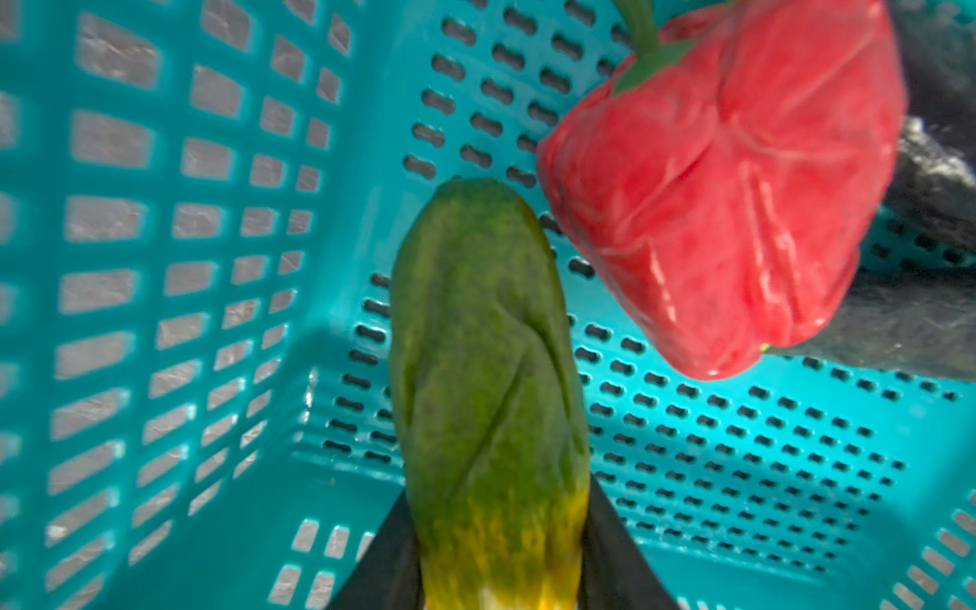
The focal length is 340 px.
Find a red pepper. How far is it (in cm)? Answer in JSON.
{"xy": [717, 176], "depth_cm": 6.2}
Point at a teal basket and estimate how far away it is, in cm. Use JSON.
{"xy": [232, 147], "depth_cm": 6.5}
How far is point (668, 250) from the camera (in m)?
0.067
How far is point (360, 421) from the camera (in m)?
0.127
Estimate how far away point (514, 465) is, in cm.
5.9
